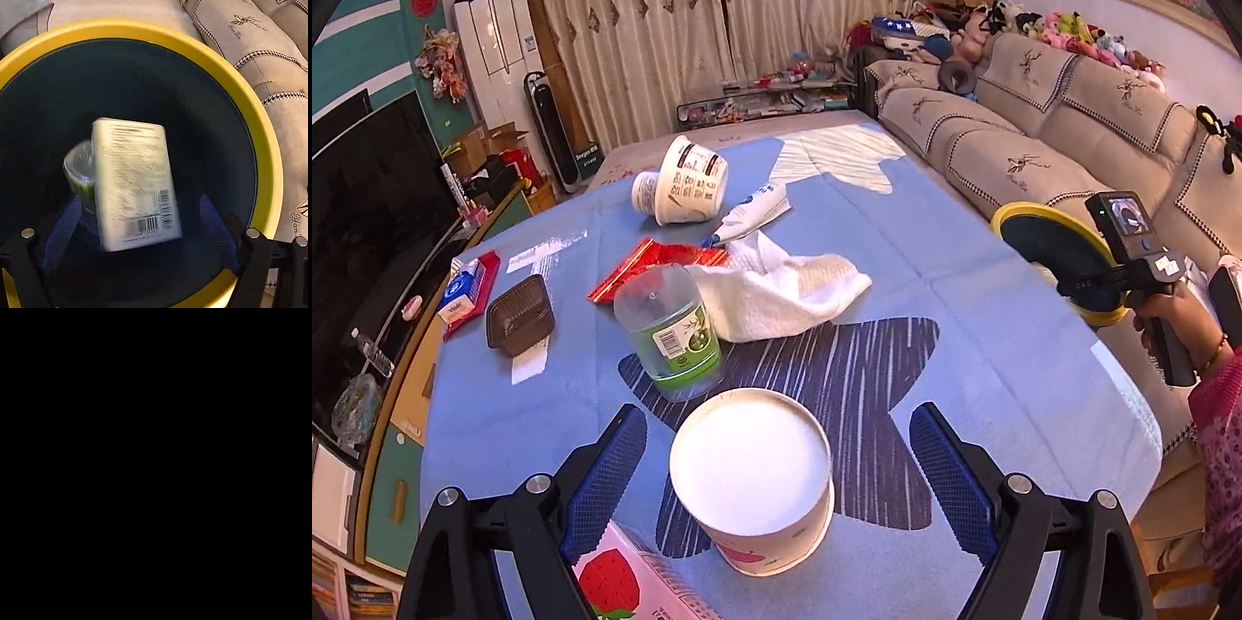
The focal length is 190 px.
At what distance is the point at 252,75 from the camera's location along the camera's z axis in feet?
1.860

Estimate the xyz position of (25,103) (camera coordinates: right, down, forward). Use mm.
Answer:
(-109, -42, 127)

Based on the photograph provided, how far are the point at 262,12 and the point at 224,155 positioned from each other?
1479 millimetres

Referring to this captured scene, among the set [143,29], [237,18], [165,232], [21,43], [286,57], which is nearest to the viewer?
[165,232]

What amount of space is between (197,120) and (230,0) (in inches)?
39.94

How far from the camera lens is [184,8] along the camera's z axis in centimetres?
100.6

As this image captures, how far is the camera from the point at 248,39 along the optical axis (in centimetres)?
56.4

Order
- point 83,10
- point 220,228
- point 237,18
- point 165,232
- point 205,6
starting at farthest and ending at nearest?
point 83,10, point 205,6, point 237,18, point 165,232, point 220,228

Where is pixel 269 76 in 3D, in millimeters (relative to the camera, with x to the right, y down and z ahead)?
(416, -269, 530)

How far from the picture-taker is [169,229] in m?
0.106

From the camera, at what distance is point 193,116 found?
0.172 meters

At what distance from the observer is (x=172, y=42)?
13.7 cm

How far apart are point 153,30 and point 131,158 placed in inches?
4.28

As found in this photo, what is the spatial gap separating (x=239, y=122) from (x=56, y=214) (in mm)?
139

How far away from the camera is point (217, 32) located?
0.693 m

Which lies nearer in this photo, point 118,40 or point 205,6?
point 118,40

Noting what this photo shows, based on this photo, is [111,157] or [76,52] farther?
[76,52]

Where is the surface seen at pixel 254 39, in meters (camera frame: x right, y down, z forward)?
(0.404, -0.443, 0.555)

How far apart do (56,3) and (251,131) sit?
4.845 ft

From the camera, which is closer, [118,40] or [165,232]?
[165,232]

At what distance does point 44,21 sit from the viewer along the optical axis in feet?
0.836

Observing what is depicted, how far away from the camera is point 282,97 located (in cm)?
47.4
